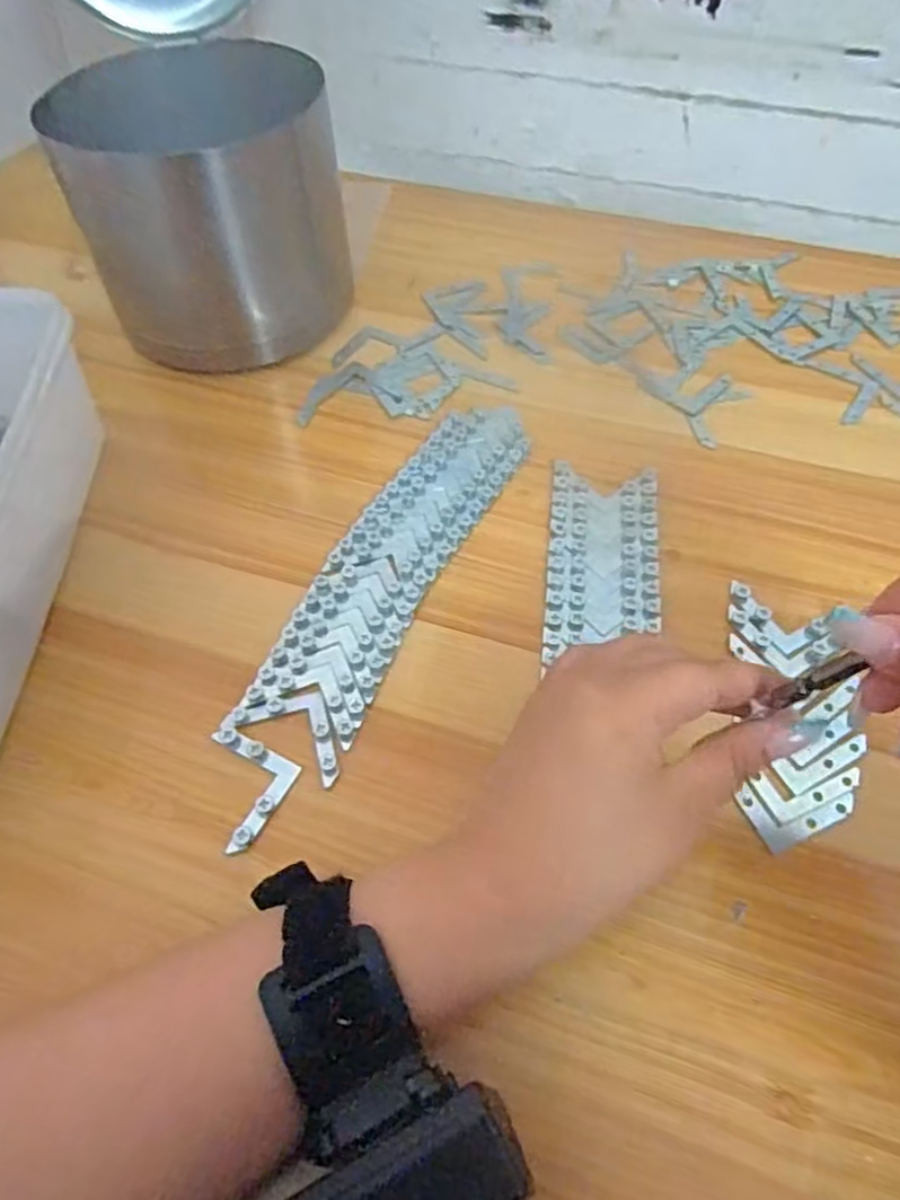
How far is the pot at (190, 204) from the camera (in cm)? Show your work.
Edge pixels: (190, 42), (192, 373)
Actual size ≈ 19.2 cm
Size in pixels = sqrt((192 - 190)^2 + (373 - 42)^2) = 331 px
Focal length ≈ 760 px
Depth = focal length * actual size / size in pixels = 760 * 19.2 / 331 = 44.1 cm
